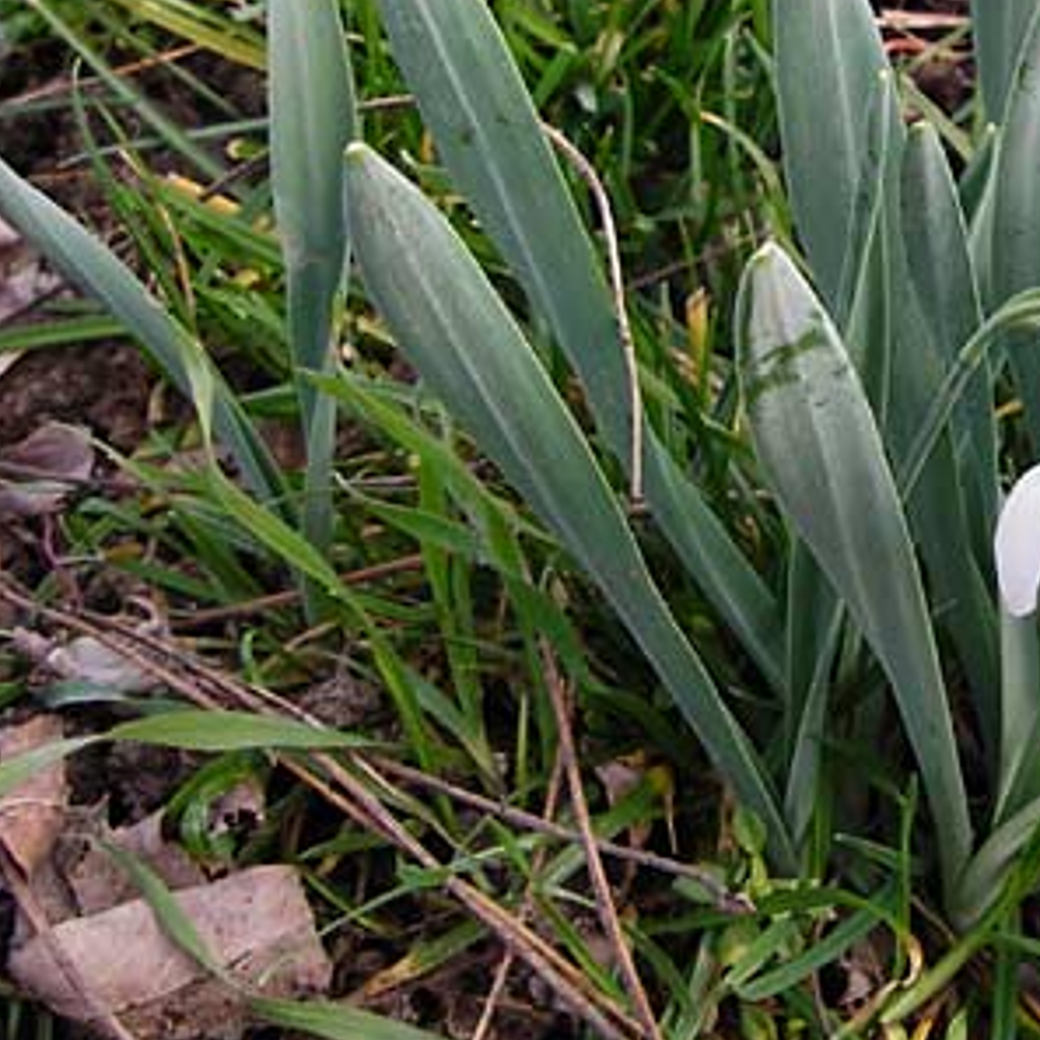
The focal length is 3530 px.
Question: Depth to the dry stick at pixel (618, 302), please. Tell me briefly.
Answer: Around 59.0 cm.

Question: More than 51 cm between the camera and pixel (684, 127)? (yes/no)
Answer: yes

Question: camera to pixel (915, 162) distance pls
Tell me briefly.
Answer: Estimated at 57.4 cm.

Question: For this image, determine the depth of pixel (463, 372). Tell me briefly.
Answer: I'd estimate 56.7 cm.

